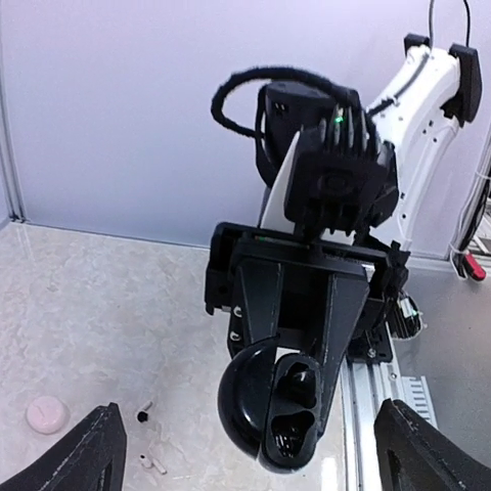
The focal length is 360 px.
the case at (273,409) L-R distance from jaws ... Right 0.9 centimetres.
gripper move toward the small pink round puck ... Left 23.1 centimetres / down 24.2 centimetres / forward 16.5 centimetres.
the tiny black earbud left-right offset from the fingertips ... Left 11.8 centimetres.
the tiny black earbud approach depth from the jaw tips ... 19.5 centimetres.
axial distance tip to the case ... 2.1 centimetres.
